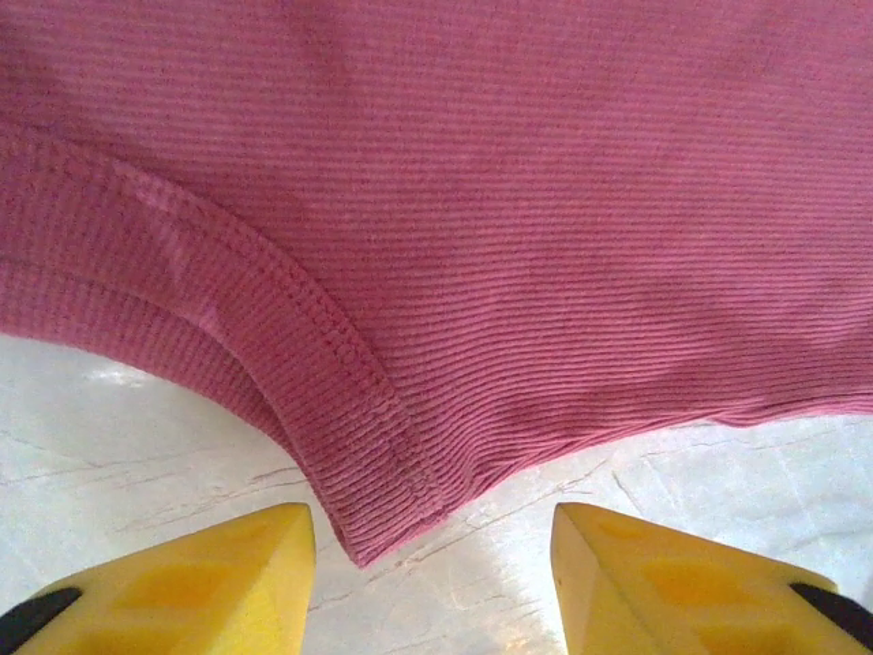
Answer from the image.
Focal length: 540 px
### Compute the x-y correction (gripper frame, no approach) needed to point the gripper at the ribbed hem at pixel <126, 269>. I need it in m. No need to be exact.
left 0.05, then up 0.04

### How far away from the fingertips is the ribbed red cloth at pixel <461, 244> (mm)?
52

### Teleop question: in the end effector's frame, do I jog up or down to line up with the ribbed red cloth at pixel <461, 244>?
up

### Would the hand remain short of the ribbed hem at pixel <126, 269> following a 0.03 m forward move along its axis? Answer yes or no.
No

